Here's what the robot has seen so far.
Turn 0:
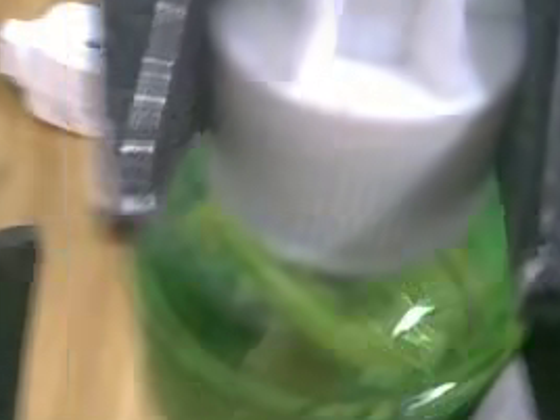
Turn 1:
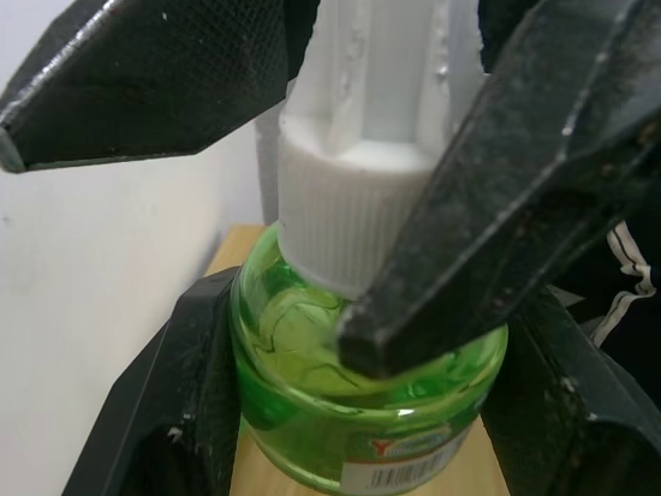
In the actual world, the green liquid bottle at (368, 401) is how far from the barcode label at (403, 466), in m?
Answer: 0.015 metres
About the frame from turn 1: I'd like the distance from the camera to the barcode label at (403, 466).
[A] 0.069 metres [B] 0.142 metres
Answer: A
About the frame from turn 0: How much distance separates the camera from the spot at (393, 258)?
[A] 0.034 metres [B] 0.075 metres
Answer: B
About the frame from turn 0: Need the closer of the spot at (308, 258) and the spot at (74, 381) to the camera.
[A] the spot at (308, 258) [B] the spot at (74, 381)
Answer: A
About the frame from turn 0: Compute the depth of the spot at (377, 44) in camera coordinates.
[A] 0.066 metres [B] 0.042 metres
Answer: A
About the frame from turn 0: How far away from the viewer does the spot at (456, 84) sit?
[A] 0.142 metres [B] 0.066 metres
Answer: B
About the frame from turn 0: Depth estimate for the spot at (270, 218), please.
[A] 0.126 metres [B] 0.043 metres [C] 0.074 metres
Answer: C
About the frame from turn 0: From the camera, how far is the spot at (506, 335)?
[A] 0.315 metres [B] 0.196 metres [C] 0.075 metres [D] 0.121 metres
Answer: C
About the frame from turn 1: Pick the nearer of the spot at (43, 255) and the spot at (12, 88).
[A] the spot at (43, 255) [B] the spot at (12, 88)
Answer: B
